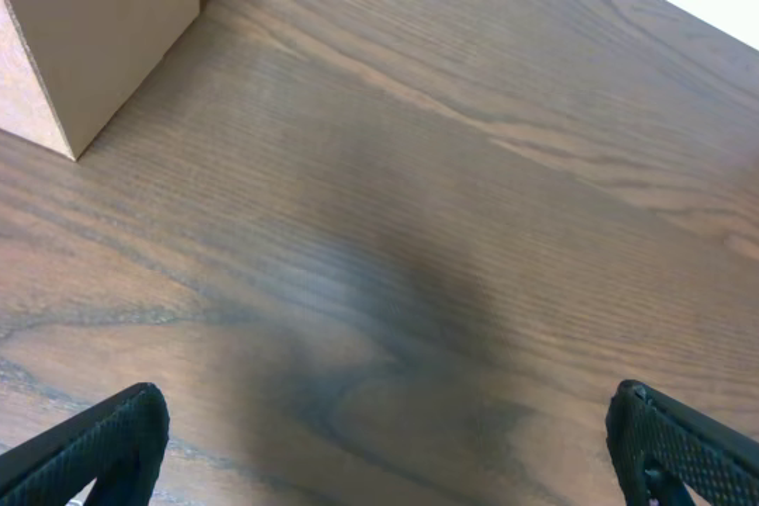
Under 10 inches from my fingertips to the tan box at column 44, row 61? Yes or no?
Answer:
yes
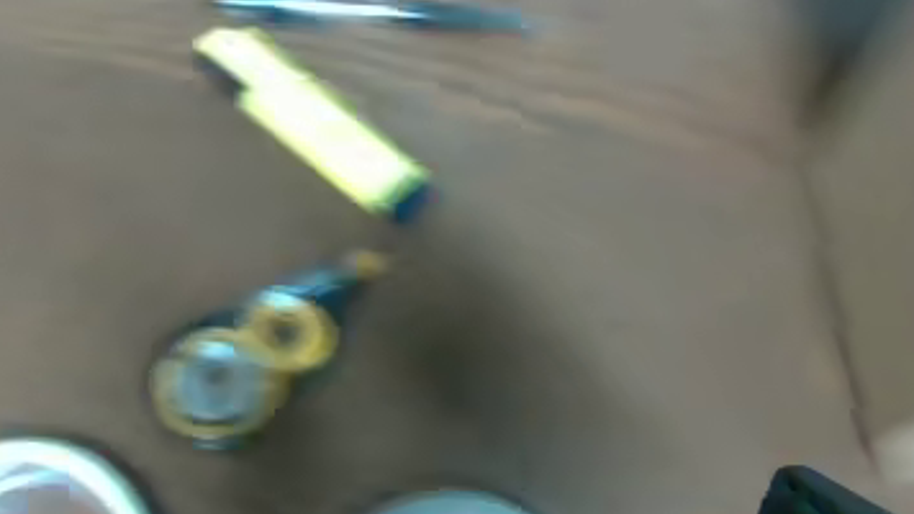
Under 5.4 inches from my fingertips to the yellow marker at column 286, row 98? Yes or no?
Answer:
no
